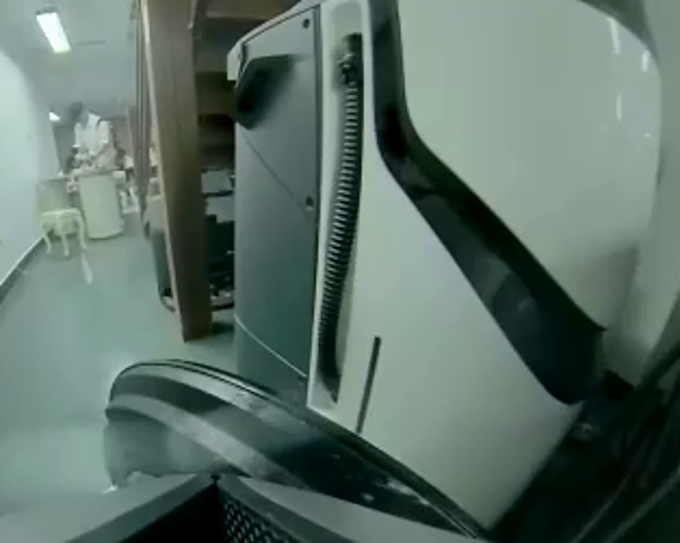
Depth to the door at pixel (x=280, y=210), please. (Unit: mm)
It's 532mm away.
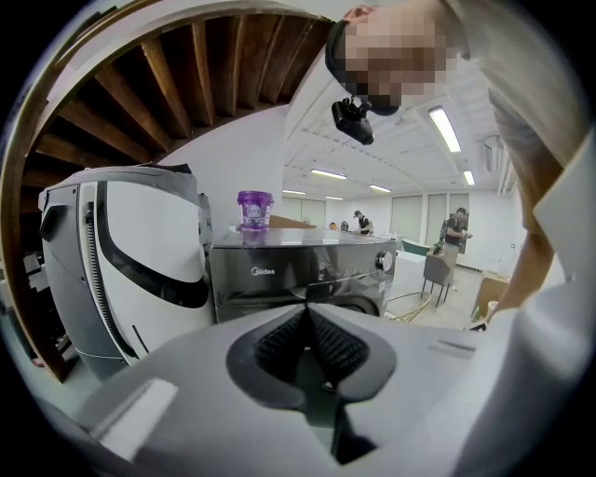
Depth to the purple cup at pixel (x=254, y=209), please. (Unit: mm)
It's 574mm away.
